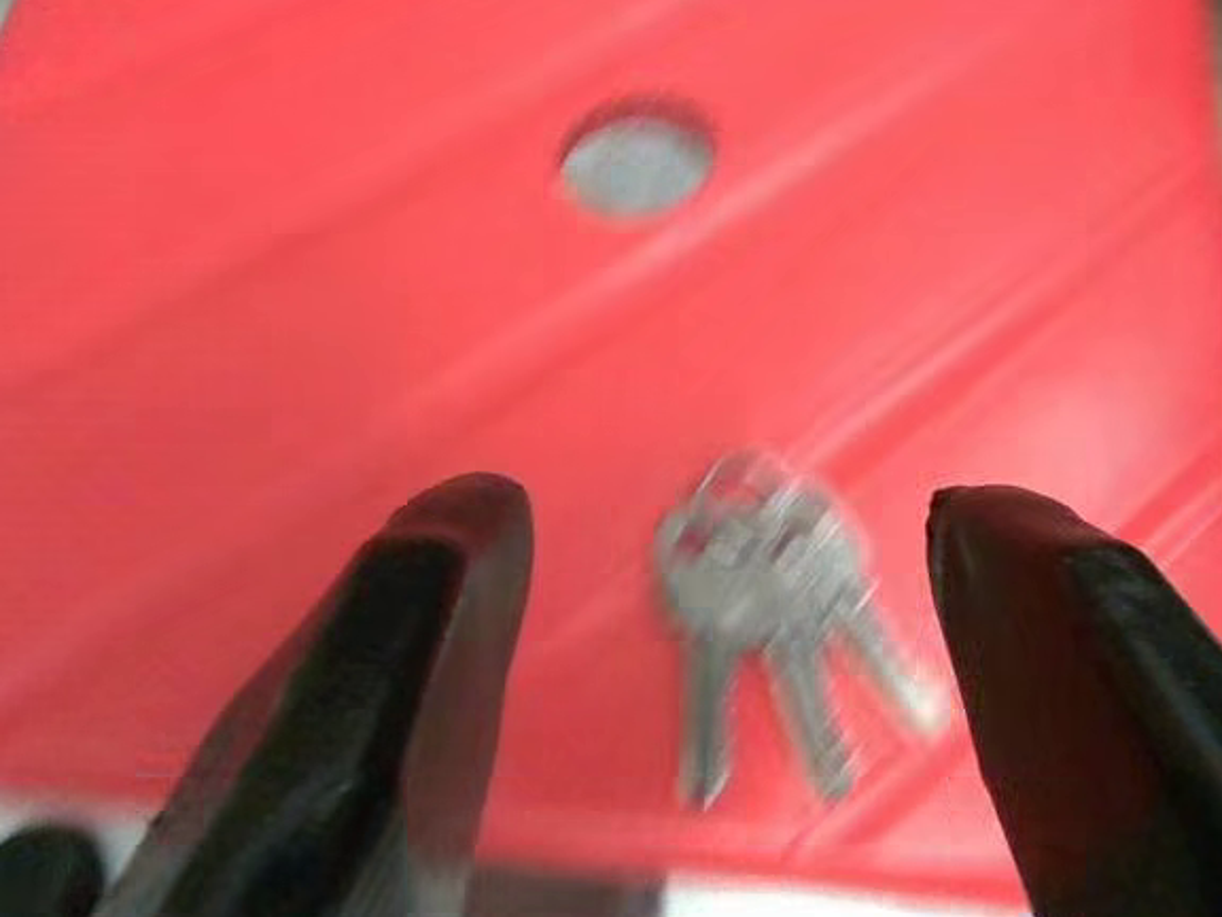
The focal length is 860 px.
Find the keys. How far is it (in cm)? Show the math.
Position in the image: (769, 599)
Edge pixels: (776, 463), (817, 794)
Span in pixels = √((817 - 776)² + (794 - 463)²) = 334 px
Physical span ≈ 5.5 cm
Depth = focal length × physical span / span in pixels = 860 × 5.5 / 334 = 14.2 cm
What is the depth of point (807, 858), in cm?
13.3
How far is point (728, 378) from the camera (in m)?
0.159
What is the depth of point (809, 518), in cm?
15.0
